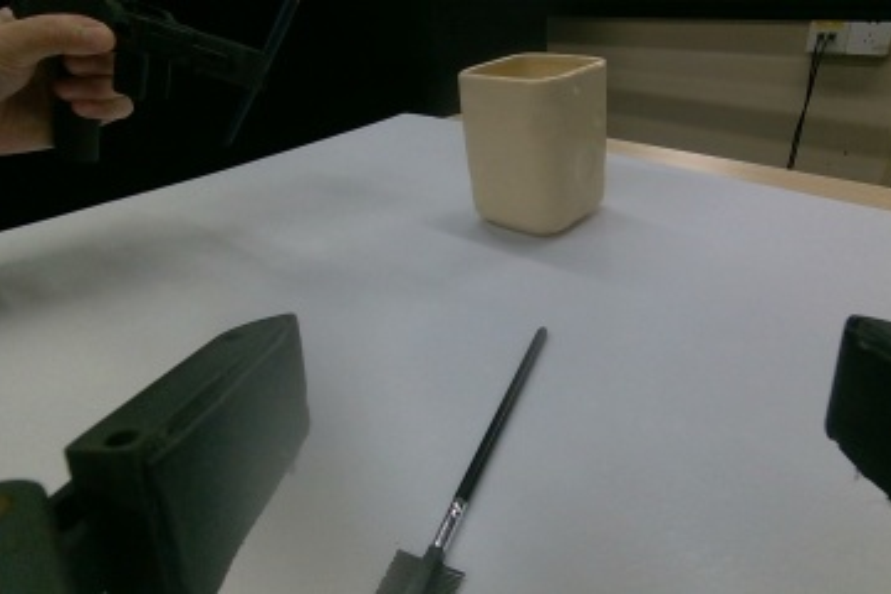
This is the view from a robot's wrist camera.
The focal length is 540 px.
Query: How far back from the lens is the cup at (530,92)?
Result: Around 32.8cm.
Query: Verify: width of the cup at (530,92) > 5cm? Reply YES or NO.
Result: YES.
